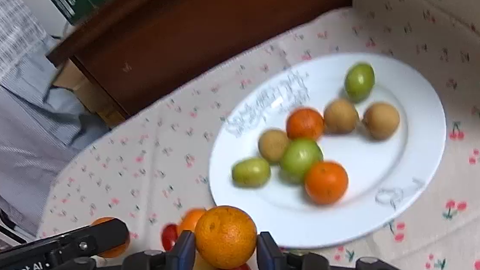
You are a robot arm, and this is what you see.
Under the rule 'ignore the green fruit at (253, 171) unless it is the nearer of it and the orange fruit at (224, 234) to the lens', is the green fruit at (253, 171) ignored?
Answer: yes
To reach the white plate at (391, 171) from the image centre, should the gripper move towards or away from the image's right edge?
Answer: towards
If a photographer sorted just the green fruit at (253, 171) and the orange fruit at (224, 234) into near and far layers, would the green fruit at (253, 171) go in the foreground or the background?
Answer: the background
